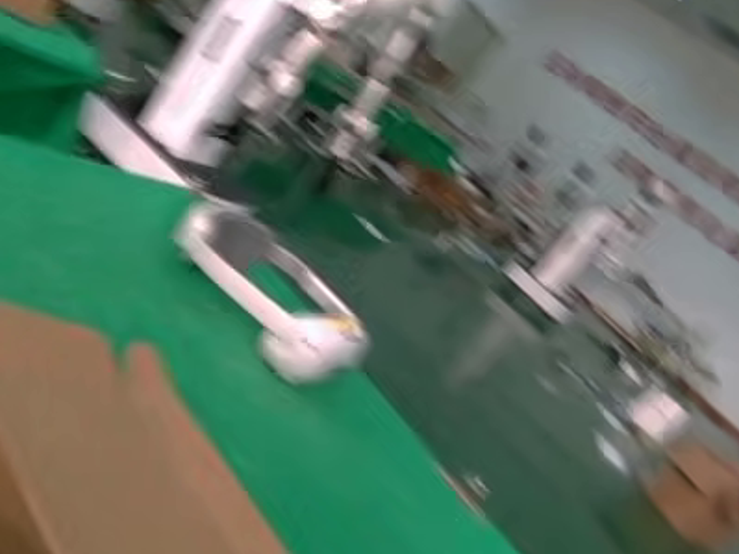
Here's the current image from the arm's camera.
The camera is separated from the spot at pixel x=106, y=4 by 5.15 m.
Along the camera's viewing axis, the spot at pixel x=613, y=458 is 3.63 m out.
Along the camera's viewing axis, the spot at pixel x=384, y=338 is 3.25 m out.
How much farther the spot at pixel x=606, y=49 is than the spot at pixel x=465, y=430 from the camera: 2.91 m.
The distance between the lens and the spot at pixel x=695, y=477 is 3.12 m.
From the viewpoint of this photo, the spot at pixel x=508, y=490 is 2.71 m away.
